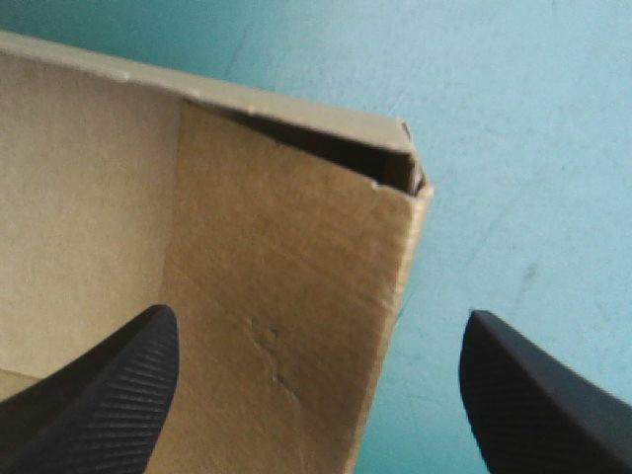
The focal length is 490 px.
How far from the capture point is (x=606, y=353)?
26.0cm

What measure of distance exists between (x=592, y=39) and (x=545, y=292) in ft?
0.443

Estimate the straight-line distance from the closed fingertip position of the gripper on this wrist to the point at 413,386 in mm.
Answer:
162

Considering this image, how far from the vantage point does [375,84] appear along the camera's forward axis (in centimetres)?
26.1

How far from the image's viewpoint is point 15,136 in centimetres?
24.8

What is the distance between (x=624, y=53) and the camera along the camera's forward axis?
25.6 centimetres

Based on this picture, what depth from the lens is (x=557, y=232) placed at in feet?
0.851

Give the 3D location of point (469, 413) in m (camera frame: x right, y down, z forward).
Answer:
(0.036, 0.047, 0.116)

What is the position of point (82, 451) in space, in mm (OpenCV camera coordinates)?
(-36, 37, 76)

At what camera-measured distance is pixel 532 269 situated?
260 millimetres

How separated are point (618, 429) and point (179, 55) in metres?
0.254

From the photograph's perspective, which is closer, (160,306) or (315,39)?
(160,306)

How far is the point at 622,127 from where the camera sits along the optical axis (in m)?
0.257

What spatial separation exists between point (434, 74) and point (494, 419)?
0.650ft

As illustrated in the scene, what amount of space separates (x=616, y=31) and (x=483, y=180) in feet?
0.338

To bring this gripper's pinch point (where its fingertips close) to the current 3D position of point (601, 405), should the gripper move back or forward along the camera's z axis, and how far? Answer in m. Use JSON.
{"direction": "back", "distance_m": 0.043}

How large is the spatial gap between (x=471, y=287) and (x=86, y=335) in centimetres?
20.4

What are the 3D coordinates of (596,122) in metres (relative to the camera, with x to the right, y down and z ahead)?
(0.148, -0.048, 0.258)

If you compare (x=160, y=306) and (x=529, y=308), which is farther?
(x=529, y=308)

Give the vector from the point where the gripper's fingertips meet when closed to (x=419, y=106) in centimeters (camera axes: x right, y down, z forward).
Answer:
(5.4, -9.0, 13.8)

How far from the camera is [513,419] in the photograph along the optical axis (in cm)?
9.5

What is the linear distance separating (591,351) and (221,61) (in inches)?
9.84

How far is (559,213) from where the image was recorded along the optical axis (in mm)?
259

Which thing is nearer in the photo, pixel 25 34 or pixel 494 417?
pixel 494 417

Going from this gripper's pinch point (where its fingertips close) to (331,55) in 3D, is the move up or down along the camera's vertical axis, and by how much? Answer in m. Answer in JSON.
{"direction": "up", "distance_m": 0.117}
